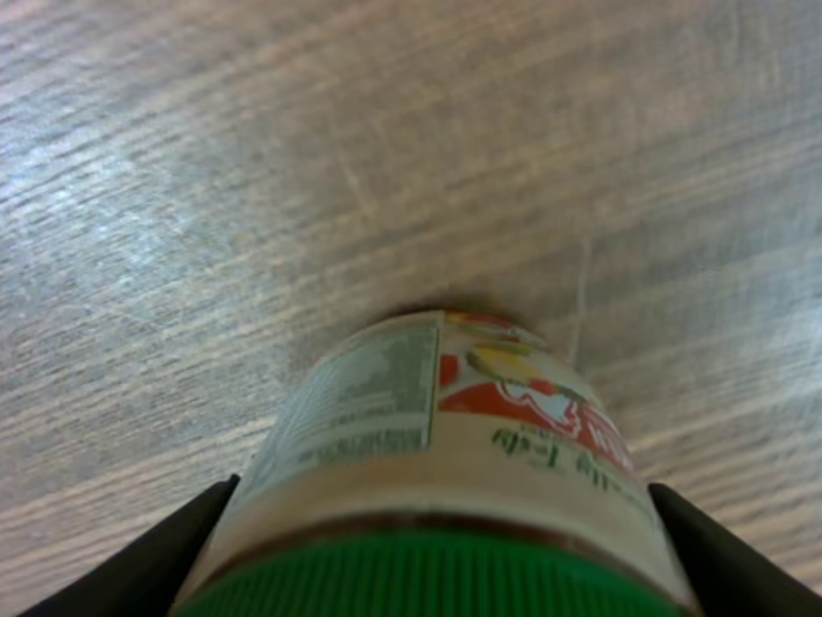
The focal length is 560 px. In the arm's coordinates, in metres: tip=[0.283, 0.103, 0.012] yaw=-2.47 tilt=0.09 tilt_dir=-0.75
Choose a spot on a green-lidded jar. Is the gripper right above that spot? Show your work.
Green-lidded jar: pixel (416, 412)
Spot straight below the gripper: (444, 430)
Offset right in the image ~ -0.003 m
Offset up in the image ~ 0.025 m
Image right, in the arm's axes = (cos(yaw), sin(yaw)) = (cos(-2.47), sin(-2.47)) = (-0.783, -0.622)
Image up, in the arm's axes = (-sin(yaw), cos(yaw)) = (0.622, -0.783)
Move = offset right * image right + offset up * image up = -0.003 * (-0.783, -0.622) + 0.025 * (0.622, -0.783) = (0.018, -0.018) m
Target = tip + move = (0.283, 0.103) + (0.018, -0.018) = (0.301, 0.085) m
Length of the move = sqrt(0.018**2 + (-0.018)**2) = 0.025 m
Lined up (within 0.02 m)? 0.025 >= 0.02, so no
